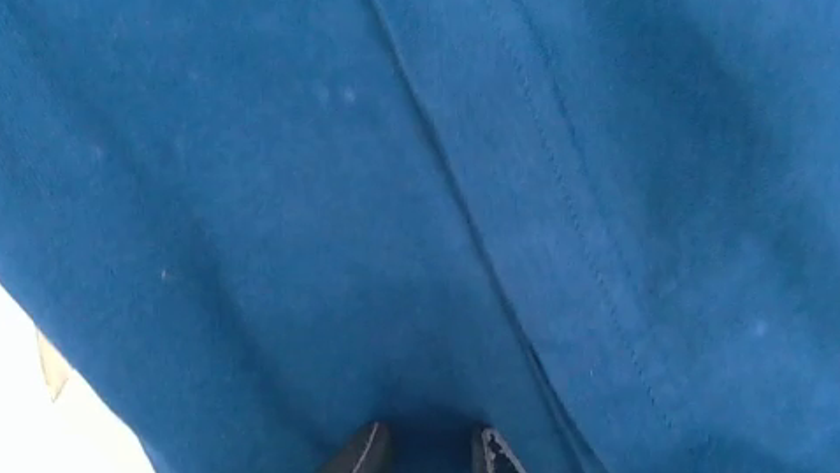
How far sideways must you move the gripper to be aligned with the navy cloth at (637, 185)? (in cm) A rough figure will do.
4 cm to the right.

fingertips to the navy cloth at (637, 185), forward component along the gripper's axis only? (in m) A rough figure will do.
Roughly 0.03 m.

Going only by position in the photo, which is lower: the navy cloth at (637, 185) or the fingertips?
The fingertips.

